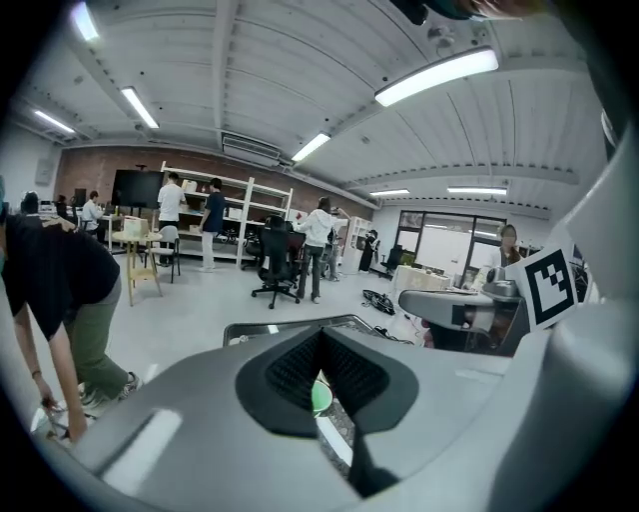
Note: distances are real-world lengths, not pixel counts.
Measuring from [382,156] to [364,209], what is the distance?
3046 mm

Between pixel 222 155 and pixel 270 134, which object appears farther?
pixel 222 155

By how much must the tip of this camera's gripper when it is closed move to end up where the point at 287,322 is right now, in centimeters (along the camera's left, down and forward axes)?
(13.7, 23.9, 48.2)

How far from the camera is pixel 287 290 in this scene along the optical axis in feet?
7.709

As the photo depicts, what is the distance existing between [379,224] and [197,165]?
243.31 inches

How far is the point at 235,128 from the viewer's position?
236.0 centimetres

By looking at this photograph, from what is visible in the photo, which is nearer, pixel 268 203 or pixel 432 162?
pixel 432 162

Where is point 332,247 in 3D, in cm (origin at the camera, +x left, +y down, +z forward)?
(-33.0, -11.4, 325.9)

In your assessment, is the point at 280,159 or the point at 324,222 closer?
the point at 324,222

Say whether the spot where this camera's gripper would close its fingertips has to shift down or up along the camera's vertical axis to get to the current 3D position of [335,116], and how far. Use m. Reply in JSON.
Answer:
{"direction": "up", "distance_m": 2.189}

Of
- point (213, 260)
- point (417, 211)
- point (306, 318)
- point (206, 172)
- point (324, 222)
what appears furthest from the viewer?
point (417, 211)

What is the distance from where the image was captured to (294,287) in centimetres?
265.7

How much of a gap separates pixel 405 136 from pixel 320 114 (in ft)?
4.661

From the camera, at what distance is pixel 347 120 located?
188.3cm

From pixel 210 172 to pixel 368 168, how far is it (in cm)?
397.2

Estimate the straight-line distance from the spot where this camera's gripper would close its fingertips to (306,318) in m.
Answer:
1.861

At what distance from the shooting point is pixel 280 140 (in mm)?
2806

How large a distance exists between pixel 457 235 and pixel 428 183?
1.787m

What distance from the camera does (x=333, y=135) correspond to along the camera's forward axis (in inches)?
85.33

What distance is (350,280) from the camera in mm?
3877

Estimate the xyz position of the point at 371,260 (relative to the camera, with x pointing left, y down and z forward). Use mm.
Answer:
(-2094, 301, 5644)

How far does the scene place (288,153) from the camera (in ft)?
11.092

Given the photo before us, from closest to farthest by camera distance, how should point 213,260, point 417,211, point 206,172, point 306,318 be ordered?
point 306,318, point 213,260, point 206,172, point 417,211

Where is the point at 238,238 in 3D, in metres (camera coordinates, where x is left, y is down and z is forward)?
(1.807, -0.323, 3.188)

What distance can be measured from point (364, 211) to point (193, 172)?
18.254ft

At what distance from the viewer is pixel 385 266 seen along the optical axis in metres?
4.985

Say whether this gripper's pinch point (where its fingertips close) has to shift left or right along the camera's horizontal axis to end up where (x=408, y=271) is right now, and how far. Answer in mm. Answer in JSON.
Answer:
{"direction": "right", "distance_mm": 1495}
